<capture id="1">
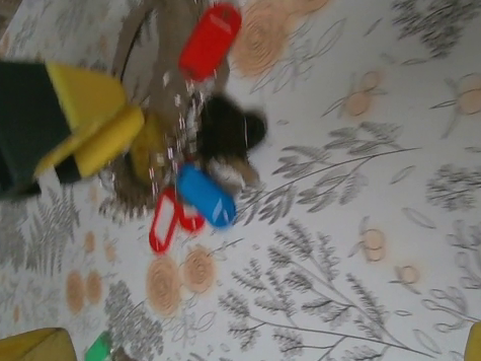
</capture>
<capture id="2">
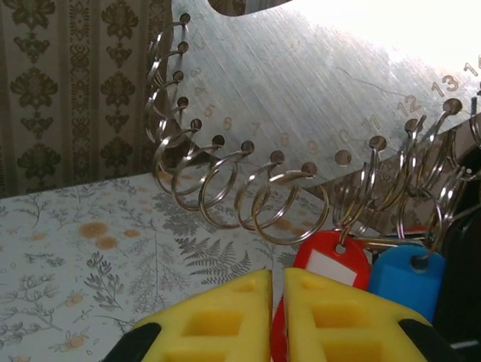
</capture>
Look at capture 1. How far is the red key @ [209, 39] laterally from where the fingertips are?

Left 3.1 cm

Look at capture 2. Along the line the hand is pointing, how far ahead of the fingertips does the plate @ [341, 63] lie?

2.3 cm

